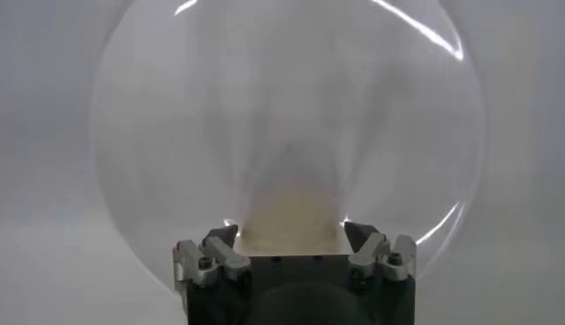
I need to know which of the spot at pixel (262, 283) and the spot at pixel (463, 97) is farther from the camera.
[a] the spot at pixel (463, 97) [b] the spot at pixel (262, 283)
[a] the spot at pixel (463, 97)

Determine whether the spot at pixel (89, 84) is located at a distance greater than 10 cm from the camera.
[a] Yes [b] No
[a] Yes

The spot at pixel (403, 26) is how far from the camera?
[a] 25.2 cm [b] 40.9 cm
[a] 25.2 cm

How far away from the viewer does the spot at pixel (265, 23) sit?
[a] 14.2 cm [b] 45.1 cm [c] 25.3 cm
[c] 25.3 cm

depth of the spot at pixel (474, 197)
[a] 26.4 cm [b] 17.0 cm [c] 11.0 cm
[a] 26.4 cm

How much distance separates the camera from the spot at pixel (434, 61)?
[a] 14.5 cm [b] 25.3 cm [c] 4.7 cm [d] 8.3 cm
[b] 25.3 cm

